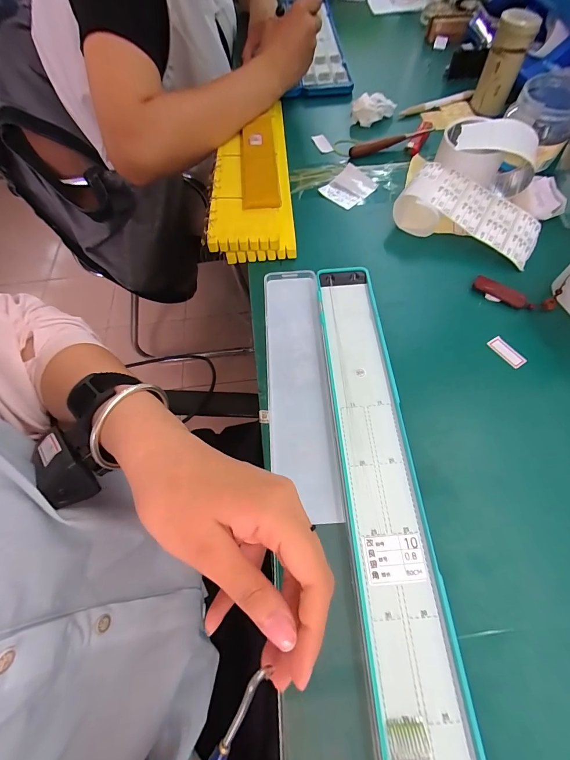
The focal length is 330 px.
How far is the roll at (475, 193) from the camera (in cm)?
38.1
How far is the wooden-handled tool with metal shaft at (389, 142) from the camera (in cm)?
47.9
